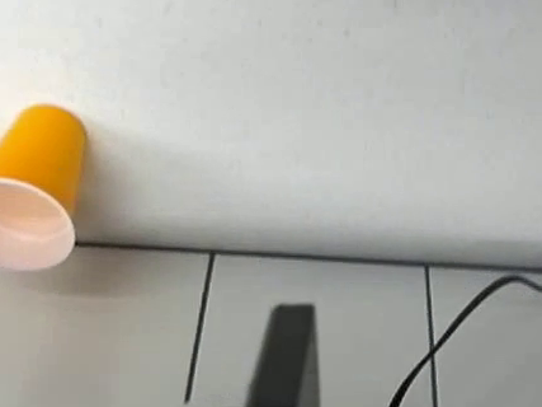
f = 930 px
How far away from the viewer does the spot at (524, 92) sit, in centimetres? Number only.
73.3
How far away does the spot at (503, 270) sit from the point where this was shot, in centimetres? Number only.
86.1
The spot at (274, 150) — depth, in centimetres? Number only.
79.6
